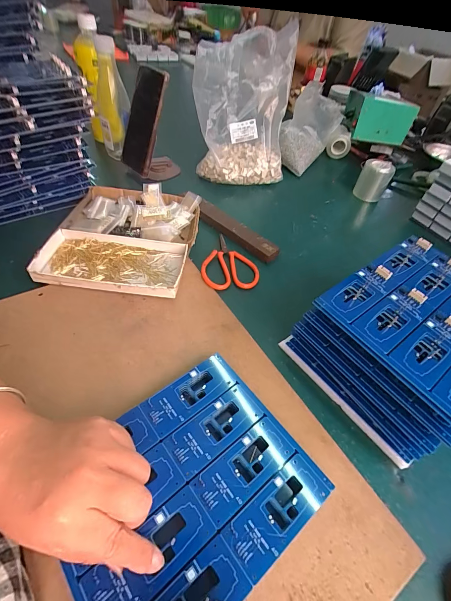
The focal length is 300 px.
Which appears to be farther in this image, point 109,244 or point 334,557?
point 109,244

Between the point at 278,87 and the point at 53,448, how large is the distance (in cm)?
59.9

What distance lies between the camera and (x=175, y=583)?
0.680 feet

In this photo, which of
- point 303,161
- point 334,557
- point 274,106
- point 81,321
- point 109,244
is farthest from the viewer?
point 303,161

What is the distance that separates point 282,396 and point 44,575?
23.9cm

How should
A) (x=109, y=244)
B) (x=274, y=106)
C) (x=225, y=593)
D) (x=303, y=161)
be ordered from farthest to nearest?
(x=303, y=161)
(x=274, y=106)
(x=109, y=244)
(x=225, y=593)

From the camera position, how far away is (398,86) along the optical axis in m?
2.095

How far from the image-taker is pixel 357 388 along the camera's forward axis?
0.297m

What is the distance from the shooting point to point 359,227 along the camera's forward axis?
60.4 cm

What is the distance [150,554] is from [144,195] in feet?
1.534

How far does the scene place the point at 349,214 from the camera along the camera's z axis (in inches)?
23.95

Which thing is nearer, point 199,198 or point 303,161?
point 199,198

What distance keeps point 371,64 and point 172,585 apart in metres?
1.106

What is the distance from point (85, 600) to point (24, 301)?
30.3 cm

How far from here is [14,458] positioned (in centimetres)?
20.0

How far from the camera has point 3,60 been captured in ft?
1.657

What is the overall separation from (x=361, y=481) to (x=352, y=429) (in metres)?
0.047

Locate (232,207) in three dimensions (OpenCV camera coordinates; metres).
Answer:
(0.015, -0.201, 0.646)

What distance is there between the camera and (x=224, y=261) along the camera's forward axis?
455 mm

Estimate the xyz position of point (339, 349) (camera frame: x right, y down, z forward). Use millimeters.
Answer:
(115, 49, 301)

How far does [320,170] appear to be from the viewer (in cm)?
70.1

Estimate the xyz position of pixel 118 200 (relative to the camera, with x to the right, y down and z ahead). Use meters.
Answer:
(-0.178, -0.167, 0.496)
